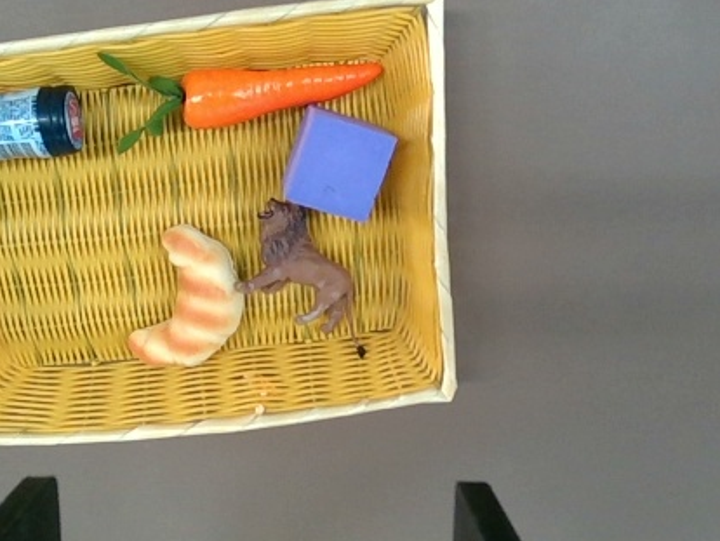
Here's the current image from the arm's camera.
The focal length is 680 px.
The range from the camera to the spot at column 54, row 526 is 14.6 cm.
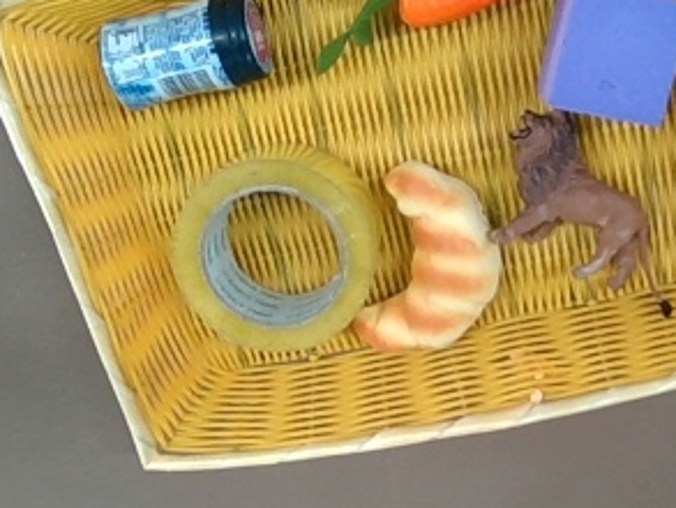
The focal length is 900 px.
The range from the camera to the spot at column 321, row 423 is 53.4 cm.
